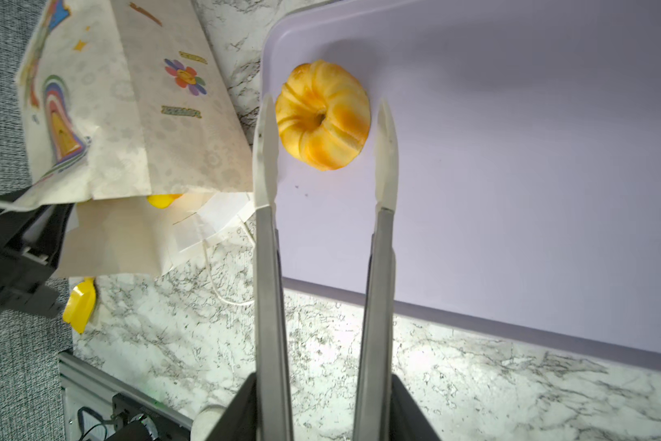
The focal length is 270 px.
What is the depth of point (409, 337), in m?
0.267
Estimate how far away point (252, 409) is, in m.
0.077
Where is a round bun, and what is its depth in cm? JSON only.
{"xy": [322, 104], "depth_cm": 24.4}
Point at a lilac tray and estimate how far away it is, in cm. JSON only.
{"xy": [558, 104], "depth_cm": 20.3}
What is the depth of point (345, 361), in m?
0.299
